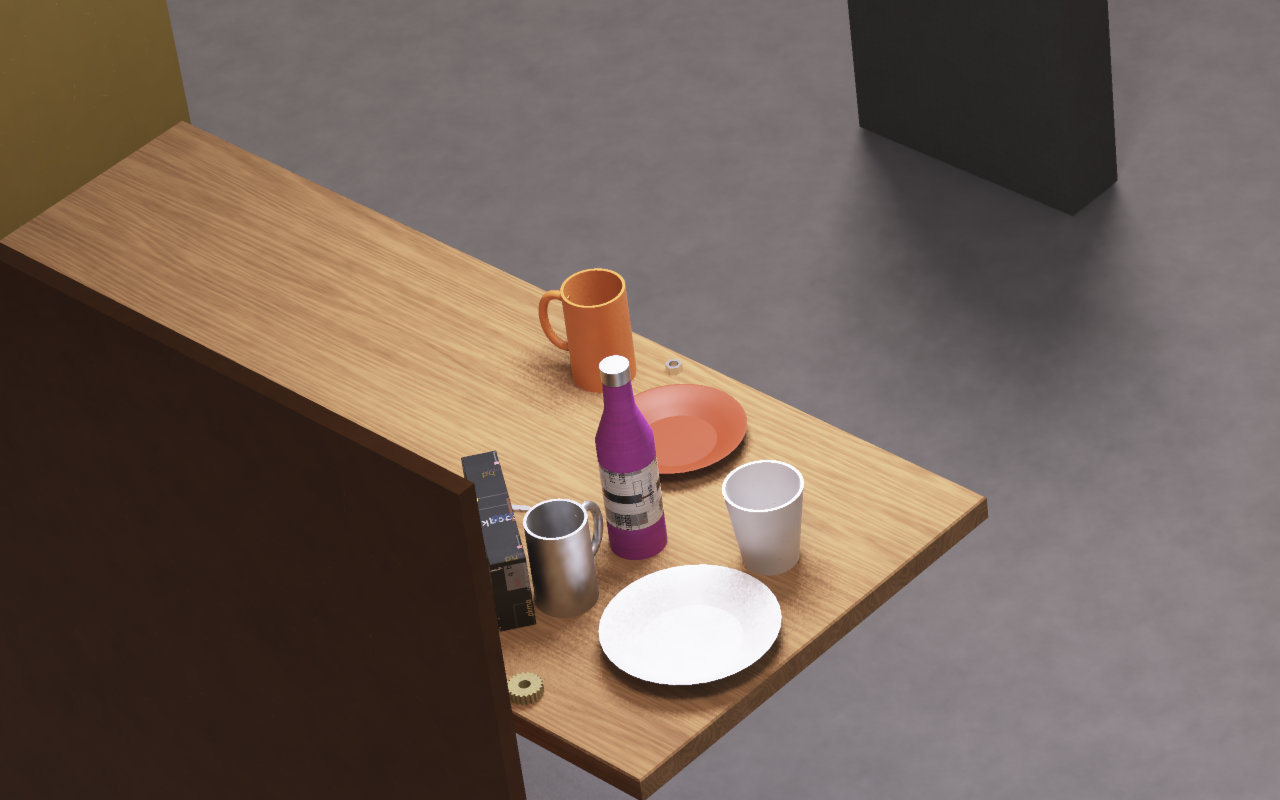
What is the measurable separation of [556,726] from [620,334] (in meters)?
0.553

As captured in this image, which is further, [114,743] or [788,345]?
[788,345]

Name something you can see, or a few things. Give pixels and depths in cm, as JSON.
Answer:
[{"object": "mug", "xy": [563, 555], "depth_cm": 473.4}]

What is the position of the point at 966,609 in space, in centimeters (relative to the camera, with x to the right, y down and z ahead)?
(42.5, 27.3, 613.1)

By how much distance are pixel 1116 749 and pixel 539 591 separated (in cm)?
133.4

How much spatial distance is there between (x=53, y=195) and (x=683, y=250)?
5.096 ft

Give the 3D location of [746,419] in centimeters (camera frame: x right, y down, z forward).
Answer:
(11.2, 2.1, 497.6)

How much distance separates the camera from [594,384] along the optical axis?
5068 millimetres

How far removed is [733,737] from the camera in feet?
19.629

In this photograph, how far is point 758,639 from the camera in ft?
15.439

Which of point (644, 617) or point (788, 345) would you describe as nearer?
point (644, 617)

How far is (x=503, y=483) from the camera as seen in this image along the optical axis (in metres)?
4.824

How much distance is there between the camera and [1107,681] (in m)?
5.991

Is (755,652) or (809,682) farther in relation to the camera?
(809,682)

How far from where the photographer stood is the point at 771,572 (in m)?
4.799

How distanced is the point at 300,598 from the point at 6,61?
1.090 m

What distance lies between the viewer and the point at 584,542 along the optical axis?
4.743 m

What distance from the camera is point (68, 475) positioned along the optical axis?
468.6cm
